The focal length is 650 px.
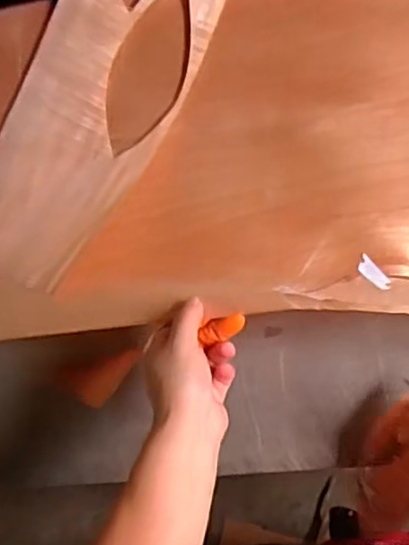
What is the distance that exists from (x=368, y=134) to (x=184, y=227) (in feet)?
0.618

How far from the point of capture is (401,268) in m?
0.558

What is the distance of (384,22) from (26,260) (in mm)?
400

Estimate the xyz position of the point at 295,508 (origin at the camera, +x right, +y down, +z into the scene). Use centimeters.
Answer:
(18.7, 48.9, 128.1)

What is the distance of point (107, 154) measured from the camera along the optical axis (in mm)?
655

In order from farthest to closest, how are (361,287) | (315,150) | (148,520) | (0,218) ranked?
(0,218) > (315,150) > (361,287) > (148,520)

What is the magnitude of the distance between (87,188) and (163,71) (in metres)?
0.131

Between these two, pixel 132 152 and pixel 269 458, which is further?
pixel 132 152

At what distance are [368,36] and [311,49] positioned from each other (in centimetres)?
5.4

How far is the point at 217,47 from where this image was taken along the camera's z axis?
64.6 cm

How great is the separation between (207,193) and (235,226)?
0.042 metres

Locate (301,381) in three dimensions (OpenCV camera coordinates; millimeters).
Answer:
(89, 100, 581)

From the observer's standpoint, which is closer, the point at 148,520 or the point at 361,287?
the point at 148,520

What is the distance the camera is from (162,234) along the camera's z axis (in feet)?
1.982

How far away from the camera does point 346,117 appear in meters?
0.611

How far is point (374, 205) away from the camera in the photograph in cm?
58.4

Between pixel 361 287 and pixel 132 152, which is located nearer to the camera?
pixel 361 287

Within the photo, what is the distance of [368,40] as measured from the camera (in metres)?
0.620

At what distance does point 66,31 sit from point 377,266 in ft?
1.226

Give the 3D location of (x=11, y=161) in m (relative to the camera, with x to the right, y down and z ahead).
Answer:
(-0.184, -0.104, 0.686)

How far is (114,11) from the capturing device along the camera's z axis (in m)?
0.669

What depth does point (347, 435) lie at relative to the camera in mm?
560

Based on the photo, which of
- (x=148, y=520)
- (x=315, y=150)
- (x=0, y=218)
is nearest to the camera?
(x=148, y=520)
